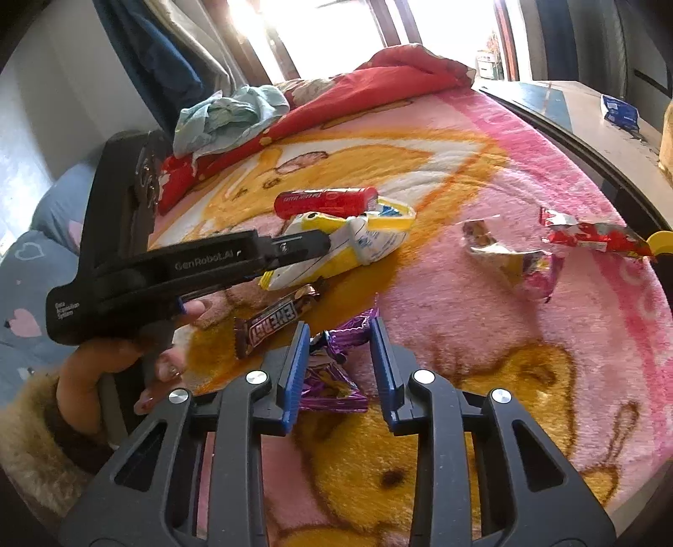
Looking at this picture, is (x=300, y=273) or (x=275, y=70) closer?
(x=300, y=273)

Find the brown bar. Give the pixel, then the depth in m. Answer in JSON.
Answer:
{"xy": [278, 320], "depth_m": 0.164}

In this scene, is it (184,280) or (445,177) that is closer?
(184,280)

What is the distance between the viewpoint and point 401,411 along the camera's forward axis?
0.066 meters

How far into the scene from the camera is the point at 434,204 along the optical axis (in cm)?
19.8

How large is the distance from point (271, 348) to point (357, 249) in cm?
8.9

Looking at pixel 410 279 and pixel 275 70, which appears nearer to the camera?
pixel 410 279

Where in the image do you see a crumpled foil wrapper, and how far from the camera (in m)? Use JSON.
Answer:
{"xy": [513, 261], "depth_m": 0.123}

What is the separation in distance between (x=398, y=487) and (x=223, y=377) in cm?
13.9

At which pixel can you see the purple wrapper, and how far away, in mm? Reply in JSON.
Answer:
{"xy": [332, 383], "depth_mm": 124}

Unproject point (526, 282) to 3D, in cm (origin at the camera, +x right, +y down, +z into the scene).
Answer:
(10.5, 0.8, 11.5)

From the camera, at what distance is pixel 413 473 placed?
93mm

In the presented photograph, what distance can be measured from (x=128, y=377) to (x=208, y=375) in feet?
0.255

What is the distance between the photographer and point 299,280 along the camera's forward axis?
0.181 metres

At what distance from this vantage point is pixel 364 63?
490 millimetres

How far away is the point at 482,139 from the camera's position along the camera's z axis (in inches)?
9.13

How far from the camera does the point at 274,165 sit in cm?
36.4

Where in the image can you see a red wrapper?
(597, 236)

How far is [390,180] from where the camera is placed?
23.8 centimetres

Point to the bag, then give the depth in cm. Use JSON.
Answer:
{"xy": [362, 244], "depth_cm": 16.9}

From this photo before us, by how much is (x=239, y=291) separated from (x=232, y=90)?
1135mm

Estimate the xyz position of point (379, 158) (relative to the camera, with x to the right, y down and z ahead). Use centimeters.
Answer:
(4.8, -12.3, 27.0)
